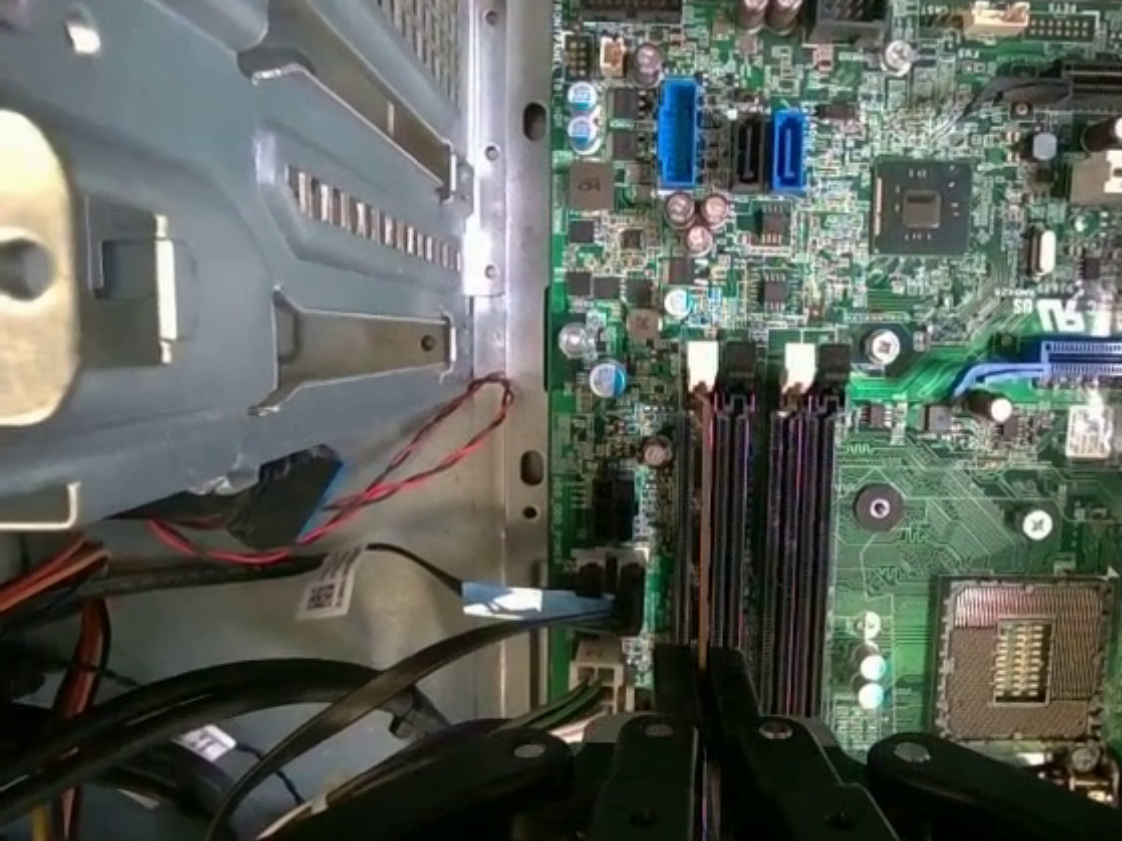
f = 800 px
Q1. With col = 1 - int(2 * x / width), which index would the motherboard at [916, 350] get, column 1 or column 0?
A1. column 0

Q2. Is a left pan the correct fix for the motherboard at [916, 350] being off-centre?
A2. no

